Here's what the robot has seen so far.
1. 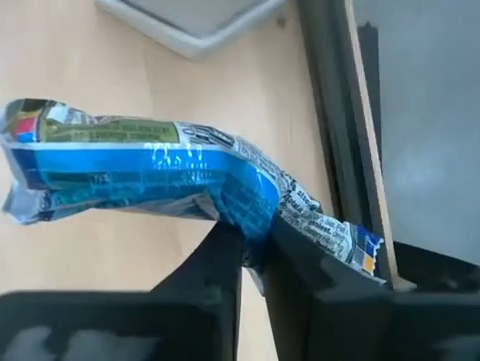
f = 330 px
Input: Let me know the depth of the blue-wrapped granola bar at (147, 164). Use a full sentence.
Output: The blue-wrapped granola bar at (147, 164) appears at a camera distance of 7.1 centimetres.
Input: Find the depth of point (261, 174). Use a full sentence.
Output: The distance between the lens and point (261, 174) is 8.7 centimetres.
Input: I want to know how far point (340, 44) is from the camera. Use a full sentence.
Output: Along the camera's viewing axis, point (340, 44) is 19.5 centimetres out.
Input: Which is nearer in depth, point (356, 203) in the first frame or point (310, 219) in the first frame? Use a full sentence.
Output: Between point (356, 203) in the first frame and point (310, 219) in the first frame, the lens is nearest to point (310, 219) in the first frame.
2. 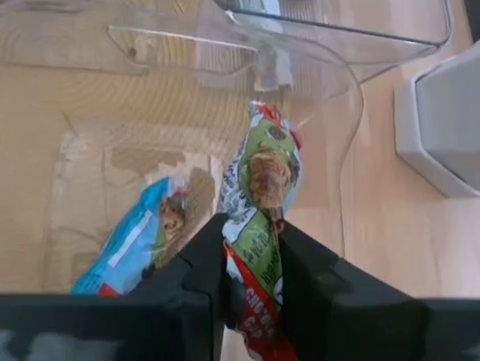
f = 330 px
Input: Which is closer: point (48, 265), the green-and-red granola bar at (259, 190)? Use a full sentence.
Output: Between point (48, 265) and the green-and-red granola bar at (259, 190), the one more in the foreground is the green-and-red granola bar at (259, 190).
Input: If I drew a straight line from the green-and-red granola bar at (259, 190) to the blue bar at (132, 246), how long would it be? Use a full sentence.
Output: The Euclidean distance from the green-and-red granola bar at (259, 190) to the blue bar at (132, 246) measures 12.1 centimetres.
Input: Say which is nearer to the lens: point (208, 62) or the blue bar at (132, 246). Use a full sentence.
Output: Between point (208, 62) and the blue bar at (132, 246), the one that comes first in depth is the blue bar at (132, 246).
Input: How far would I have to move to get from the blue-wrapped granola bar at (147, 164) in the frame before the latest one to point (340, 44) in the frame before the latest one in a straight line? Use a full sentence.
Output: Point (340, 44) in the frame before the latest one lies at a distance from the blue-wrapped granola bar at (147, 164) in the frame before the latest one of about 16.7 centimetres.
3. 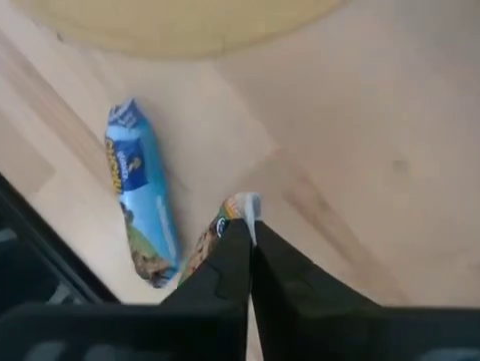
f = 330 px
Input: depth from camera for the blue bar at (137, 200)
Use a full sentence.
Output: The distance between the lens and the blue bar at (137, 200) is 18.7 centimetres.
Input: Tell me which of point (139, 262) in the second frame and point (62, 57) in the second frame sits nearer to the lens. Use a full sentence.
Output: Between point (139, 262) in the second frame and point (62, 57) in the second frame, the one more in the foreground is point (139, 262) in the second frame.
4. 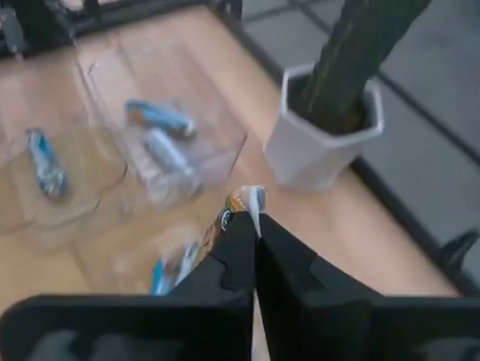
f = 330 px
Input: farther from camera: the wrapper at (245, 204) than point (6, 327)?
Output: Yes
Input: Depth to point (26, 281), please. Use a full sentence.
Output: From the viewpoint of this photo, point (26, 281) is 40.0 centimetres away.
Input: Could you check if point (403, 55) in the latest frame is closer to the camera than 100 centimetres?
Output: No
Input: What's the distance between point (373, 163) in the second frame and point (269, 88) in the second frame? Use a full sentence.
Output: The direct distance between point (373, 163) in the second frame and point (269, 88) in the second frame works out to 11.2 centimetres.
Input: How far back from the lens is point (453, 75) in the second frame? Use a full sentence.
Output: Point (453, 75) in the second frame is at a depth of 25.2 centimetres.
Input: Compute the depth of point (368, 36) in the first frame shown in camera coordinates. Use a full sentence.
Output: The camera depth at point (368, 36) in the first frame shown is 90.6 centimetres.
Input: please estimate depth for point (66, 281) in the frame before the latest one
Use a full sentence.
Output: As far as I can tell, point (66, 281) in the frame before the latest one is 26.4 centimetres from the camera.
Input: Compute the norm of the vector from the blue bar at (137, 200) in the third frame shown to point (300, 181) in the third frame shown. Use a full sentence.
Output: The 3D distance between the blue bar at (137, 200) in the third frame shown and point (300, 181) in the third frame shown comes to 9.8 centimetres.
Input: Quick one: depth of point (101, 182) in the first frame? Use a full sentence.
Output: From where the picture was taken, point (101, 182) in the first frame is about 7.0 centimetres away.
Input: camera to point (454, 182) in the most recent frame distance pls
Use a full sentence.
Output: Point (454, 182) in the most recent frame lies at roughly 164.7 centimetres from the camera.
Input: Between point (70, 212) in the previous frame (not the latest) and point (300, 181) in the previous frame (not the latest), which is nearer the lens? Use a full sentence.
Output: Of the two, point (300, 181) in the previous frame (not the latest) and point (70, 212) in the previous frame (not the latest), the one nearest the camera is point (300, 181) in the previous frame (not the latest).
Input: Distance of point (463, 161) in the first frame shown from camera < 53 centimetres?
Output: No
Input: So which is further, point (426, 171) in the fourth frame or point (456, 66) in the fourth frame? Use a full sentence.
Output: When point (426, 171) in the fourth frame and point (456, 66) in the fourth frame are compared by camera distance, the farther is point (456, 66) in the fourth frame.
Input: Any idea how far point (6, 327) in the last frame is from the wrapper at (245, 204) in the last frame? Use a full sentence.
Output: A string stretched from point (6, 327) in the last frame to the wrapper at (245, 204) in the last frame would measure 8.6 centimetres.
